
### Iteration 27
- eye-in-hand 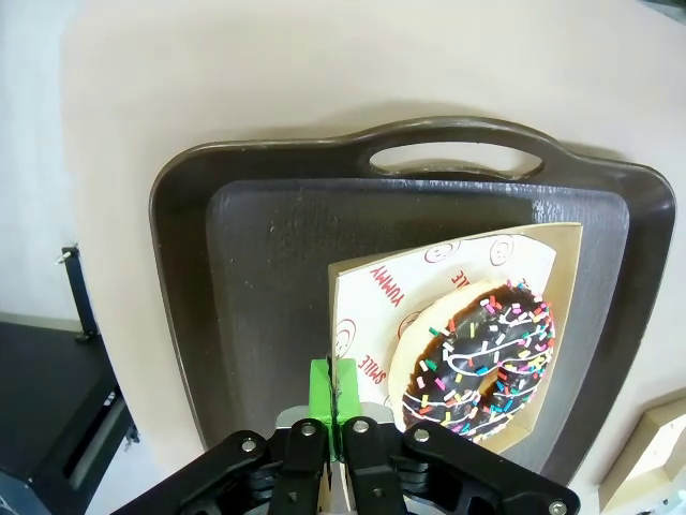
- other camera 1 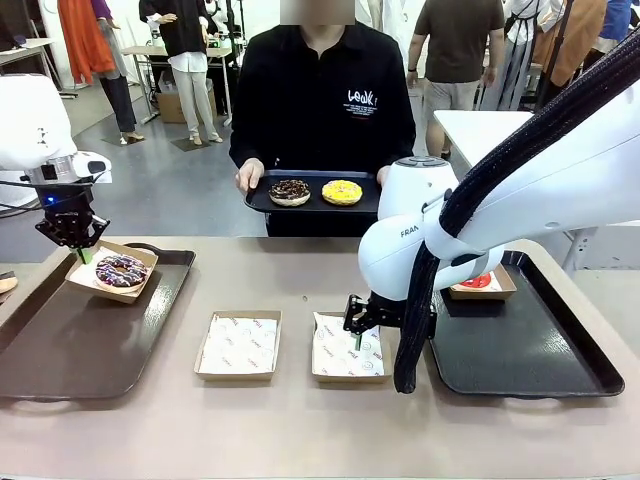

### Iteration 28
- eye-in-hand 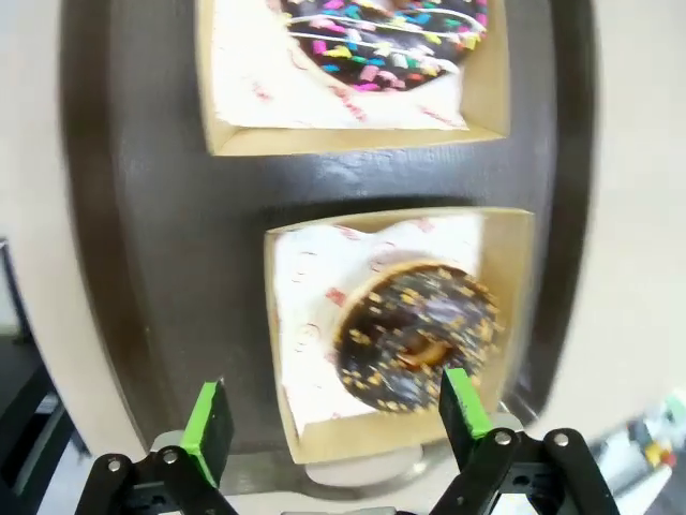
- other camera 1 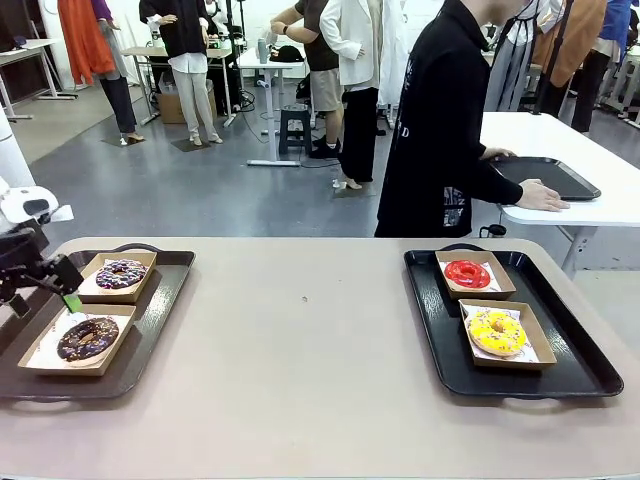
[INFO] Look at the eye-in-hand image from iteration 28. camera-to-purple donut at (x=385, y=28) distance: 13.4 centimetres.
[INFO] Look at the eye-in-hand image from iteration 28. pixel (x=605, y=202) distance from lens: 23.7 centimetres.
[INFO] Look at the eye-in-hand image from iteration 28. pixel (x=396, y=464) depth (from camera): 25.9 centimetres.
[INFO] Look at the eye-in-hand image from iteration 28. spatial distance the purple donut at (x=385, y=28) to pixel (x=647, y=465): 125.7 centimetres.
